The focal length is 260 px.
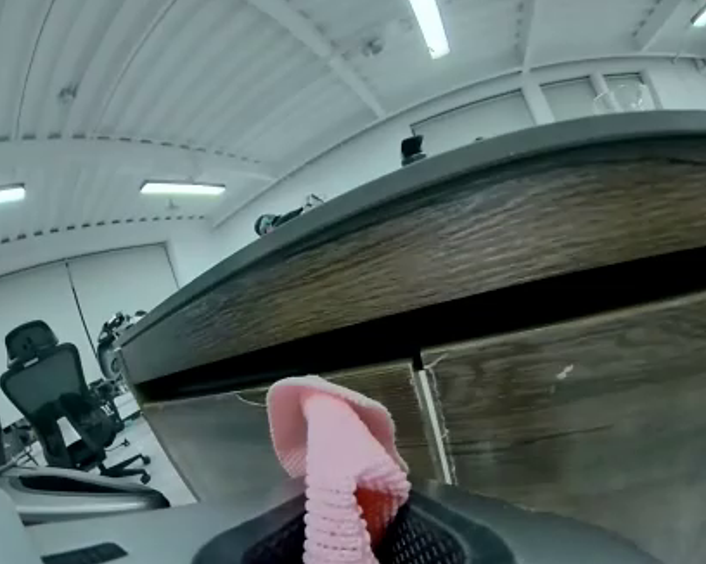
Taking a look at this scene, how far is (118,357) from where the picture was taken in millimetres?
277

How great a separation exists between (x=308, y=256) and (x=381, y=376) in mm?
80

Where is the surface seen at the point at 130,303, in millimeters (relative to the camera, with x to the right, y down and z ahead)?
(-3375, 162, 3344)

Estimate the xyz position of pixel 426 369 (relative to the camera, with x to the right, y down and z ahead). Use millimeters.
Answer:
(41, 47, 134)

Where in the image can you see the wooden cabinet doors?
(635, 405)

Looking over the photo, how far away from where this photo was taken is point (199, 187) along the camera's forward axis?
123.69 inches

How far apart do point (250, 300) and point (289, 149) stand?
4278mm

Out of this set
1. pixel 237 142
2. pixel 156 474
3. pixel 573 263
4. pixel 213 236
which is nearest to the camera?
pixel 573 263

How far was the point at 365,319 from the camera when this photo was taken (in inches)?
5.45

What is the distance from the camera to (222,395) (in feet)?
0.66

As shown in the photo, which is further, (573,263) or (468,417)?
(468,417)

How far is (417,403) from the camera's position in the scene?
13.7 cm

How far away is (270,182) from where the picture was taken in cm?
425.2

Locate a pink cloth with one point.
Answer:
[329,471]

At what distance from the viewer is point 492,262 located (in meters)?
0.11

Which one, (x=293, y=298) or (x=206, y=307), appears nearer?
(x=293, y=298)

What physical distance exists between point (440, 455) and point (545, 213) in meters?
0.15

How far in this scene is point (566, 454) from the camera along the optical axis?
0.10 m

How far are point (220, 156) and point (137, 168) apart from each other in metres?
1.07
